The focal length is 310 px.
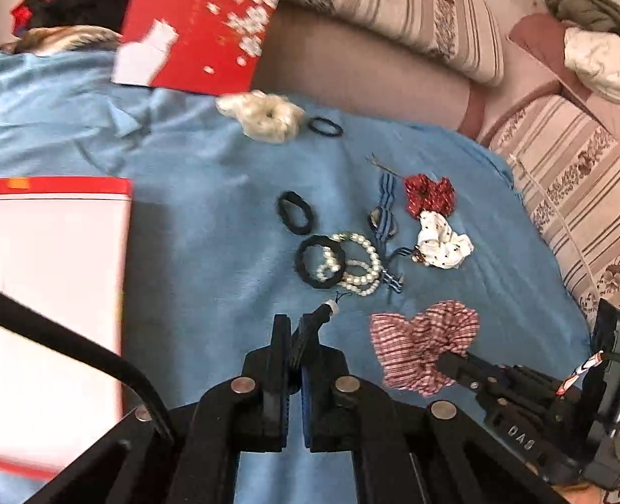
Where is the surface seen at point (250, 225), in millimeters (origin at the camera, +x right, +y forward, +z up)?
(-62, 316, 27)

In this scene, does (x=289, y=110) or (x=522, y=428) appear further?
(x=289, y=110)

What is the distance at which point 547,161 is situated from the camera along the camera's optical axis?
0.57 metres

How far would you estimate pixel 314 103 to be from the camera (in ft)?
1.81

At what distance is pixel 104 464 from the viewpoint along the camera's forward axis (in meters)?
0.05

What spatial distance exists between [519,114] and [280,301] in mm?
818

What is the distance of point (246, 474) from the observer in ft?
0.59

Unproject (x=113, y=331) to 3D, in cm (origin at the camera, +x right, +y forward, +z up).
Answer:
(-15.3, 20.0, -6.4)

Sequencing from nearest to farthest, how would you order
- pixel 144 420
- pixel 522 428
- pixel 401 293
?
pixel 144 420
pixel 522 428
pixel 401 293

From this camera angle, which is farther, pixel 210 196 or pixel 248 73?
pixel 248 73

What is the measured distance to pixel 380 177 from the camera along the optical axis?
18.17 inches

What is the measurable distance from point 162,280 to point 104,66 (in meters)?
0.44

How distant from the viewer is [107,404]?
6.61 inches

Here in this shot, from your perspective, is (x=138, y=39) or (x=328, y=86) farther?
(x=328, y=86)

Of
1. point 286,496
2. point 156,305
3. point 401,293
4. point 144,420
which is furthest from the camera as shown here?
point 401,293

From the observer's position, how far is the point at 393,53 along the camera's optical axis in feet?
1.75

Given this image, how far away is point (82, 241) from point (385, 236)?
0.34 meters

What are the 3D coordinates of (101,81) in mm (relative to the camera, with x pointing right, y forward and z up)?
(-340, 359, 279)

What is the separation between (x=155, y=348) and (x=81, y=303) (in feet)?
0.25

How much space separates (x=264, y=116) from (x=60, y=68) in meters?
0.40

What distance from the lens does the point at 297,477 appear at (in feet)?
0.63

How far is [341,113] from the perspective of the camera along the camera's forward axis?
1.830ft

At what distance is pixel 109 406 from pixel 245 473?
111 mm
